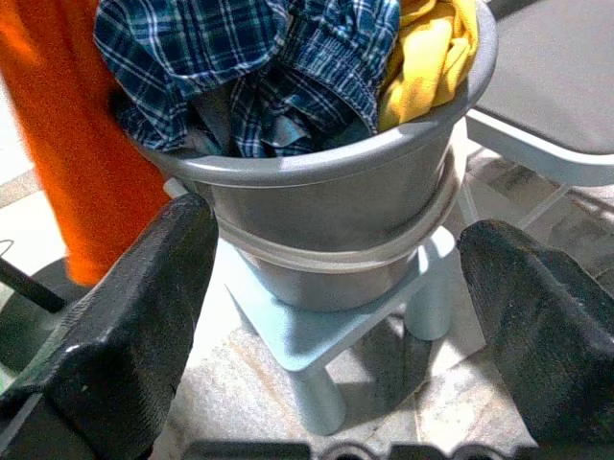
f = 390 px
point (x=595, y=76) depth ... 51 centimetres
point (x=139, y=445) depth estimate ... 7 centimetres
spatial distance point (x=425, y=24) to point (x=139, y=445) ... 26 centimetres
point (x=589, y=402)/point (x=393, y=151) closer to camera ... point (x=589, y=402)
